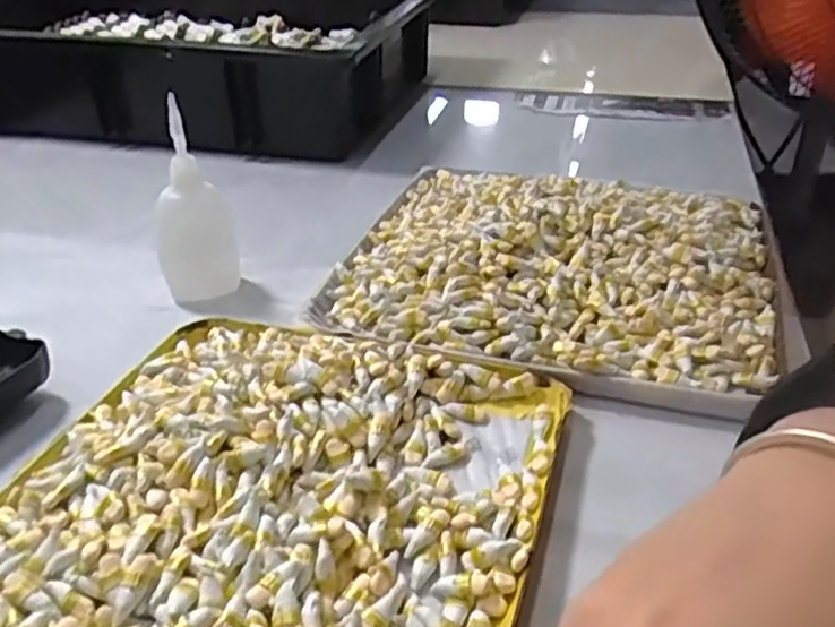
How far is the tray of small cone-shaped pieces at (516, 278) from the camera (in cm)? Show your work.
Edge pixels: (318, 289), (778, 367)
Actual size ≈ 26.9 cm
Size in the image = √((778 − 318)² + (367 − 289)²) = 467 px
Focal length ≈ 770 px
Distance = focal length × actual size ÷ size in the image = 770 × 26.9 ÷ 467 = 44.4 cm
